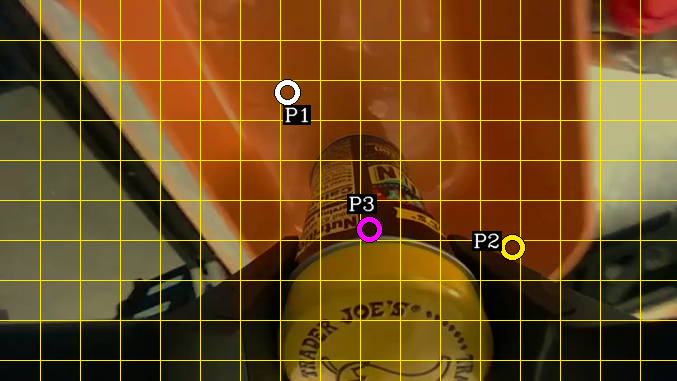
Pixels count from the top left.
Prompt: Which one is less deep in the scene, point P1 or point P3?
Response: Point P3.

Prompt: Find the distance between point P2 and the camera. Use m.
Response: 0.176 m.

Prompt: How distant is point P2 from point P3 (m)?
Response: 0.128 m.

